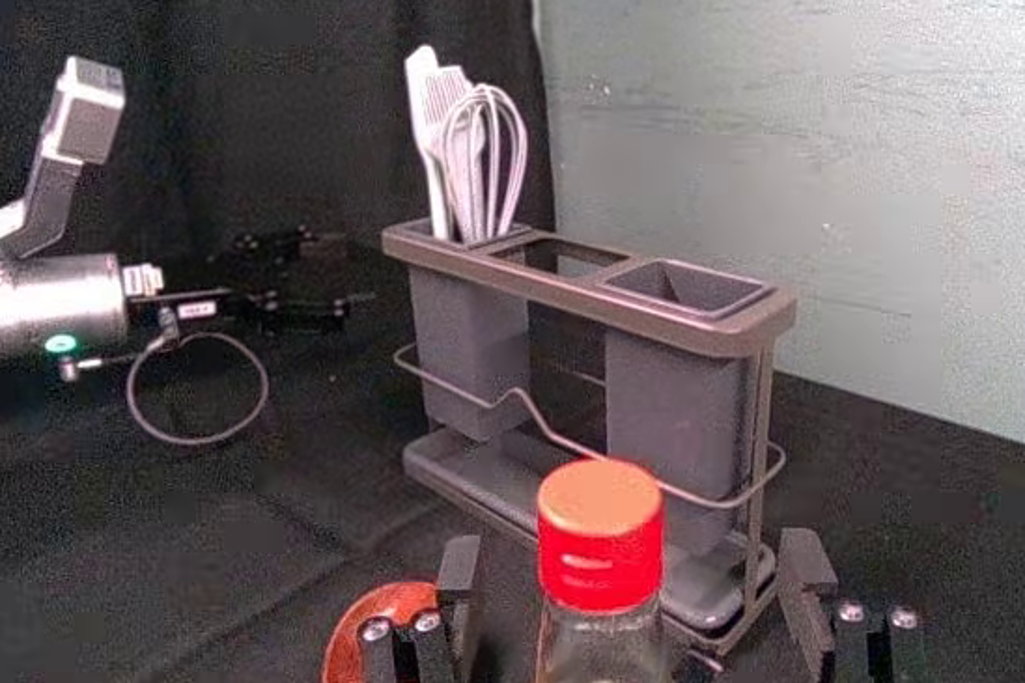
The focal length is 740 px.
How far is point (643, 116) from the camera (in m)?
0.972
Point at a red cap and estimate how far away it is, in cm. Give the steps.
Location: (602, 512)
Edge pixels: (601, 461), (601, 611)
Apparent span = 611 - 461 = 150 px
Physical span ≈ 3.4 cm
Distance = focal length × physical span / apparent span = 740 × 3.4 / 150 = 16.8 cm
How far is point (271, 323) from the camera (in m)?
0.485
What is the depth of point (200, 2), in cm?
81.9
